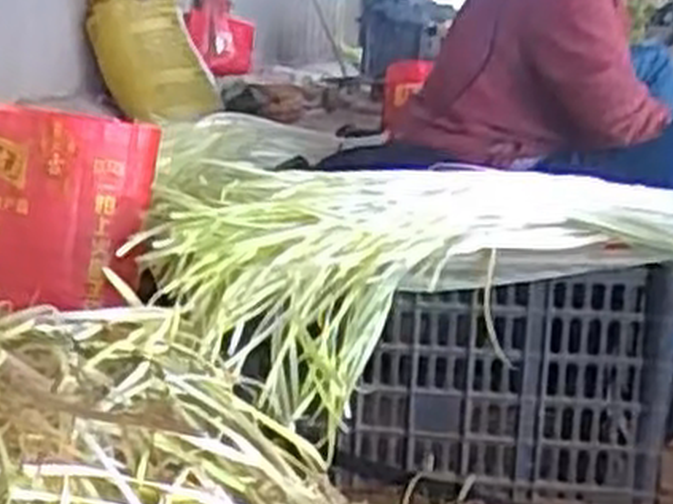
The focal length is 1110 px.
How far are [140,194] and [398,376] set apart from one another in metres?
0.399

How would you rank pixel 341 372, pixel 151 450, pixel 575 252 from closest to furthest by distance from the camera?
1. pixel 151 450
2. pixel 341 372
3. pixel 575 252

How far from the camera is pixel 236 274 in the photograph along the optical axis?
45.31 inches

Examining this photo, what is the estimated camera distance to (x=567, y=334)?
1248mm

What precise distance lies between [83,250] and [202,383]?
0.719 metres

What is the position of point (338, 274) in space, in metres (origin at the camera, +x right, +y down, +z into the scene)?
(0.001, 0.024, 1.163)

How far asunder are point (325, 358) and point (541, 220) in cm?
31.7

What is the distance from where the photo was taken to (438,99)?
5.683 feet

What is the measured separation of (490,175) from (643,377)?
0.278 metres

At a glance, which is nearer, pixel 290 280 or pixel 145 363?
pixel 145 363

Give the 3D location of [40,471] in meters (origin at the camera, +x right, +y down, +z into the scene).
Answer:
(-0.151, 0.112, 0.549)

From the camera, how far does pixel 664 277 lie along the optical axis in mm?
1209

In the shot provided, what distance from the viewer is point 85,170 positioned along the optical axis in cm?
133.0

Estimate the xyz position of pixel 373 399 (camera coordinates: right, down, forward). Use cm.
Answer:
(4.2, 17.2, 128.9)

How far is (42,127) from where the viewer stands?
53.37 inches

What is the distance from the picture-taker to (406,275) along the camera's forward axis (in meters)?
1.217

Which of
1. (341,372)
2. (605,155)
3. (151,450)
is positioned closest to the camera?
(151,450)

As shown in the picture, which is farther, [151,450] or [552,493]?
[552,493]

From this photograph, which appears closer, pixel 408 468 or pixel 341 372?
pixel 341 372

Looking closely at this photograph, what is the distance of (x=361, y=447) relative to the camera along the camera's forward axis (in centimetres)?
129.2

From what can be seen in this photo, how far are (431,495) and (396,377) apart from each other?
0.474 ft

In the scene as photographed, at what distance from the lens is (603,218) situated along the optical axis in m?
1.287

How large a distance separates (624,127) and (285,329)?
2.146ft
